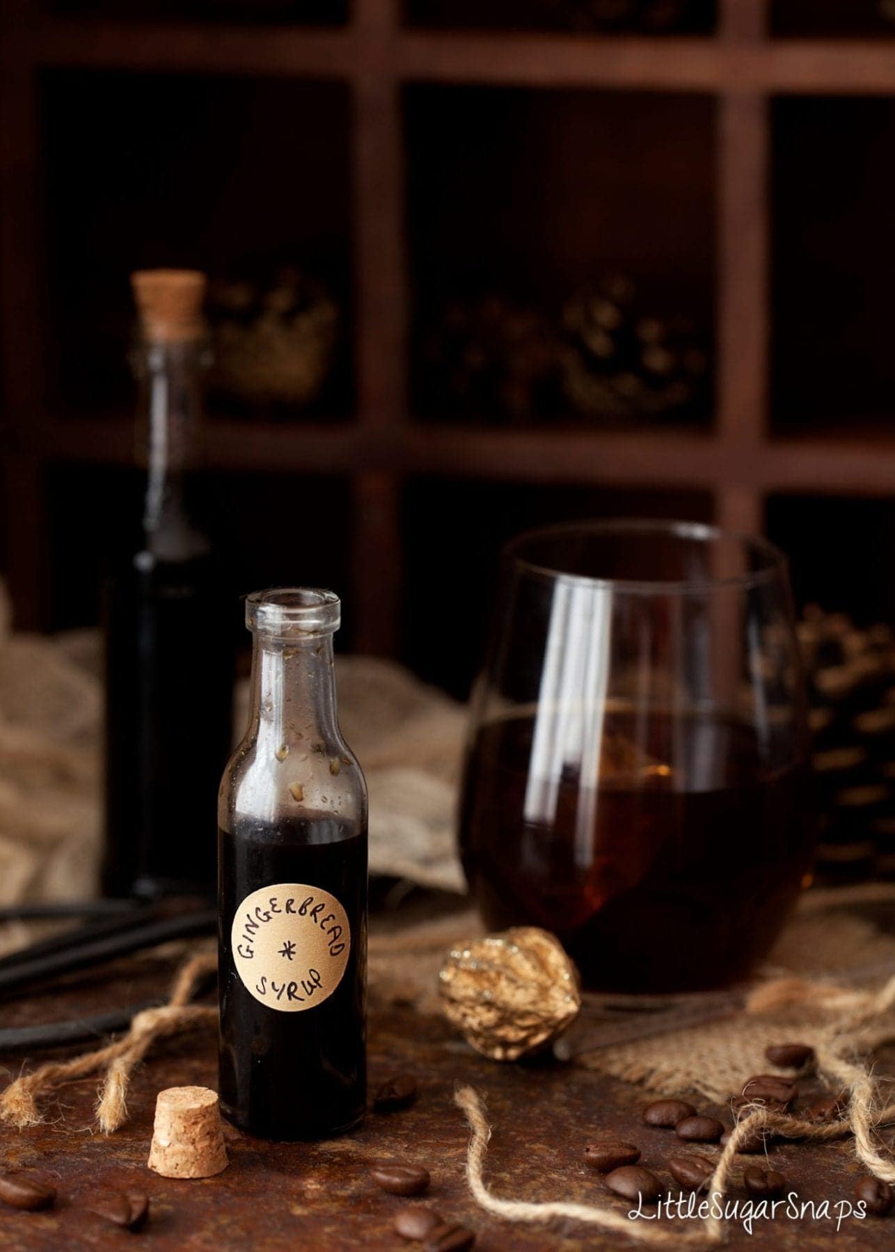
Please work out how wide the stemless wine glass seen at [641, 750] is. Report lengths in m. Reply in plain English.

I'd put it at 0.087 metres.

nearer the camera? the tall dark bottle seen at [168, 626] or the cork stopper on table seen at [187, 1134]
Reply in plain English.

The cork stopper on table is closer to the camera.

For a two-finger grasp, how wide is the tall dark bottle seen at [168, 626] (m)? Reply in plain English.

Around 0.034 metres, I'd say.

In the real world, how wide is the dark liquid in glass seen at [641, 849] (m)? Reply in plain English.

Approximately 0.088 metres.

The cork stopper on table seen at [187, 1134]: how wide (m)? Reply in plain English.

Probably around 0.016 metres.

